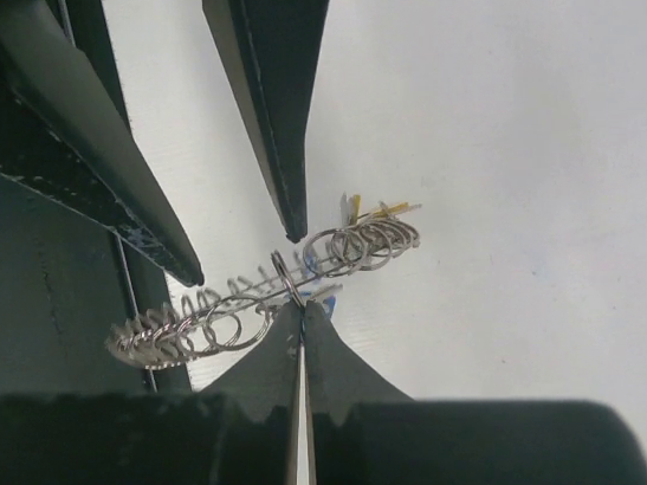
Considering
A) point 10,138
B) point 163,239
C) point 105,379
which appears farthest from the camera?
point 105,379

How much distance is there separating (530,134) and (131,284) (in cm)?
35.2

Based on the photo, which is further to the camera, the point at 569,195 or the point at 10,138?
the point at 569,195

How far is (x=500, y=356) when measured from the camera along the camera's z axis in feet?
1.257

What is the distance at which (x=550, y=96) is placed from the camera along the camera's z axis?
1.268ft

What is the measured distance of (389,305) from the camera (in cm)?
38.2

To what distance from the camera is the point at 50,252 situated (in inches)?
14.68

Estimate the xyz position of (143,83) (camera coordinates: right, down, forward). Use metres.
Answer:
(-0.149, -0.132, 0.380)

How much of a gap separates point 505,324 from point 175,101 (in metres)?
0.330

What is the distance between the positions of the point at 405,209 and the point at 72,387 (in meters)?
0.313

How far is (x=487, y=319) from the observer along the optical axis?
383 millimetres

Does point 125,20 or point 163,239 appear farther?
point 125,20

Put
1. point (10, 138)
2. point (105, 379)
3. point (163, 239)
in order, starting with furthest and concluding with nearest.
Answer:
1. point (105, 379)
2. point (163, 239)
3. point (10, 138)

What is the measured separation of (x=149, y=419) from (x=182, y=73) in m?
0.395

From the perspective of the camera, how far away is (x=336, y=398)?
0.243 feet

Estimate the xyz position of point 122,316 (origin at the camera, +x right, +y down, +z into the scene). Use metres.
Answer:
(-0.167, 0.061, 0.375)

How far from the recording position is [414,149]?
1.259 ft

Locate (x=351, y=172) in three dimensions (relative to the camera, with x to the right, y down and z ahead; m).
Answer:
(0.023, -0.058, 0.383)

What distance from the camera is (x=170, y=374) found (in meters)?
0.381

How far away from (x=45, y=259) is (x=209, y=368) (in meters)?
0.164

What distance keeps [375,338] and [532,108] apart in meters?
0.229

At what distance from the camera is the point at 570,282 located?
1.263 ft
